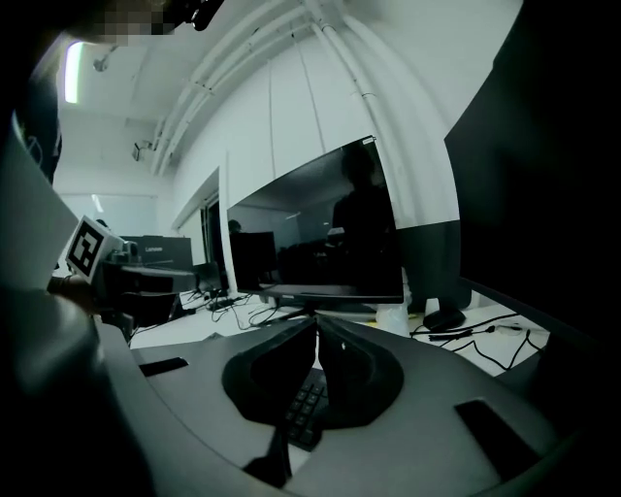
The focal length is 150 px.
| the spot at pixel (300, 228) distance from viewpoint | 14.9 inches |
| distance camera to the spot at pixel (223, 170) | 37.4 inches |
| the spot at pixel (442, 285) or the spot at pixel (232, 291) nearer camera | The spot at pixel (442, 285) |
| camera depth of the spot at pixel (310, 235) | 14.3 inches |
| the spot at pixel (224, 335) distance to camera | 15.7 inches |
